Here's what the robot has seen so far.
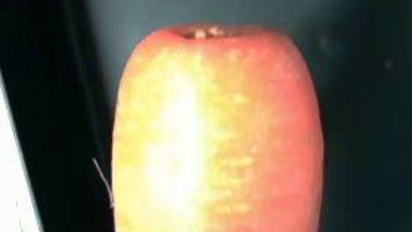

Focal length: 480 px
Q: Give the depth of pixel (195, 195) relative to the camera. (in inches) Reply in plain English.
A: Somewhere near 2.8 in.
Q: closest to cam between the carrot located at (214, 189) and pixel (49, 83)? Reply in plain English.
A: The carrot located at (214, 189) sits closer.
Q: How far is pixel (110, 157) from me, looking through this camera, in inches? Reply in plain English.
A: 6.7 in.
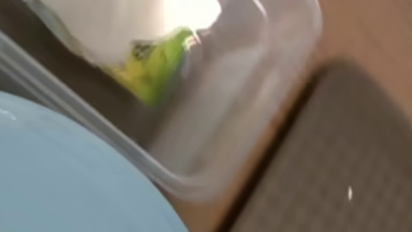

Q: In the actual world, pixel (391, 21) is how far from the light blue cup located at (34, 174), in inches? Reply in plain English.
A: That's roughly 16.8 in.
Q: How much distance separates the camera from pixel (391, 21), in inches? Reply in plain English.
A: That's 17.5 in.
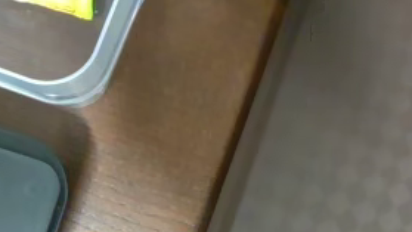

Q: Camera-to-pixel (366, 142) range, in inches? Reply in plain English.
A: Looks like 11.2 in.
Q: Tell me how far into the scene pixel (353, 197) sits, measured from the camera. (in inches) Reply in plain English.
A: Its depth is about 11.0 in.
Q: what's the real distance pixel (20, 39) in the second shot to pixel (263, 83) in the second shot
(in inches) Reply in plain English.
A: Straight line: 5.4 in.
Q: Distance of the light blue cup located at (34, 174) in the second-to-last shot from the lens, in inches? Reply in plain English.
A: Estimated at 3.1 in.
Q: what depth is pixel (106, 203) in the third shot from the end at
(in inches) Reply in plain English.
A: That's 6.7 in.
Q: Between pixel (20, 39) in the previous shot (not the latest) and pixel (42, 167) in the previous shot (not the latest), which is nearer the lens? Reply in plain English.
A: Pixel (42, 167) in the previous shot (not the latest), I think.
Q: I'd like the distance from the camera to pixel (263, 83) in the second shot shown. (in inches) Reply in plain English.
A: I'd estimate 10.1 in.
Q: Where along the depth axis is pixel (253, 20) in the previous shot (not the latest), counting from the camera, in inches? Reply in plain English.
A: Depth: 11.2 in.
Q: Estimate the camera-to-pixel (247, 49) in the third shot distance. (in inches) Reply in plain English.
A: The camera is 11.2 in from pixel (247, 49) in the third shot.
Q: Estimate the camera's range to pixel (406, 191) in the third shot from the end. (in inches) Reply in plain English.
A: Close to 6.6 in.
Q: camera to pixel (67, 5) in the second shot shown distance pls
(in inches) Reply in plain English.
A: Close to 10.1 in.
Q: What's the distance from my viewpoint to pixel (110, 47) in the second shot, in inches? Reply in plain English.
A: It's roughly 10.7 in from the lens.
